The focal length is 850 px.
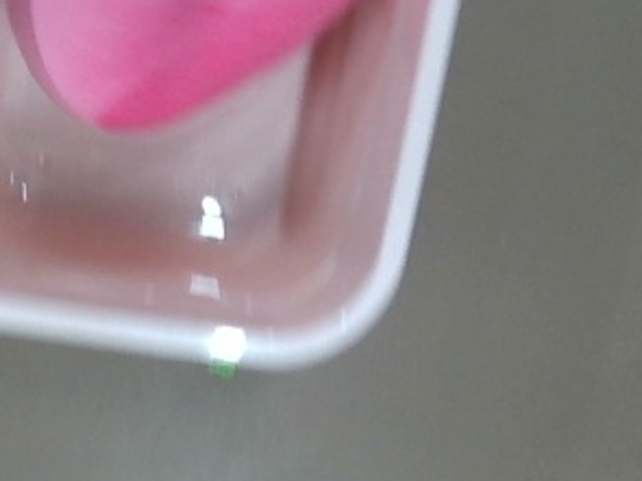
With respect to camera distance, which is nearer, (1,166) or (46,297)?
(46,297)

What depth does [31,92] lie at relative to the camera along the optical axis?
1.461 feet

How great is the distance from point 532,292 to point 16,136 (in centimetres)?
32.7

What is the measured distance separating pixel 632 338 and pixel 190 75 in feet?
1.146

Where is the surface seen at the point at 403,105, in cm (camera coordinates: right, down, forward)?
(3.5, -5.9, 37.4)

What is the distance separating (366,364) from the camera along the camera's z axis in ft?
1.736

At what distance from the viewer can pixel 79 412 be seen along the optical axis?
1.617 ft

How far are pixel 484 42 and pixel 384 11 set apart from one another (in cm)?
12.2

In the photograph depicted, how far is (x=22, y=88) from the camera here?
0.444m

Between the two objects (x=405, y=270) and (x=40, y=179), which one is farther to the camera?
(x=405, y=270)

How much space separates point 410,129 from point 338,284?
7.8cm

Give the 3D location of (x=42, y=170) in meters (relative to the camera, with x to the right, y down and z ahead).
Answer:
(-0.154, -0.039, 0.453)

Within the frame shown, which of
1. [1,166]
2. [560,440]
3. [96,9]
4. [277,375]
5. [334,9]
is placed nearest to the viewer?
[96,9]

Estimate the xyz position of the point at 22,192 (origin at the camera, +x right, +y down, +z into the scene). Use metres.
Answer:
(-0.165, -0.027, 0.453)

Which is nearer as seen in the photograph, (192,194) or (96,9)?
(96,9)

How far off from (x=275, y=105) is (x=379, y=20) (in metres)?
0.089

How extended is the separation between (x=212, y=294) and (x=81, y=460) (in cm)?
16.1

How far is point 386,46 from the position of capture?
1.312 feet

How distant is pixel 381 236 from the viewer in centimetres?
37.0

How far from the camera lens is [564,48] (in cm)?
52.2

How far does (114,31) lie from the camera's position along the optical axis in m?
0.355

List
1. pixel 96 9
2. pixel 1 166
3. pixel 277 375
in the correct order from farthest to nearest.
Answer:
pixel 277 375
pixel 1 166
pixel 96 9

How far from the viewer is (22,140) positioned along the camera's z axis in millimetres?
449
